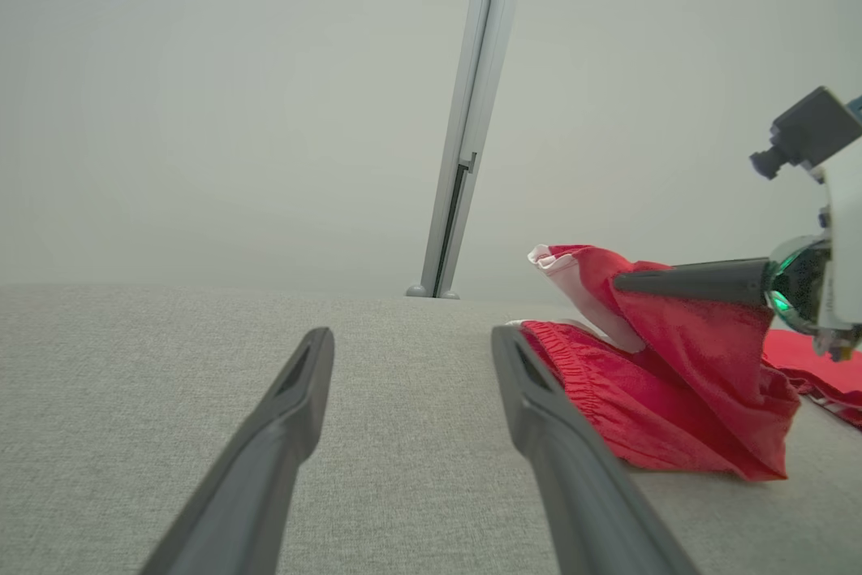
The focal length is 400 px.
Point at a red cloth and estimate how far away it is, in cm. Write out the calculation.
Location: (687, 404)
Edges: (637, 465), (681, 300)
Size in pixels = √((681 − 637)² + (465 − 300)²) = 171 px
Physical size ≈ 11.3 cm
Depth = focal length × physical size / size in pixels = 400 × 11.3 / 171 = 26.4 cm
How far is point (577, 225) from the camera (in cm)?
79.3
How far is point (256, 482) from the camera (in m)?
0.063
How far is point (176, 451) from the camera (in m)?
0.227
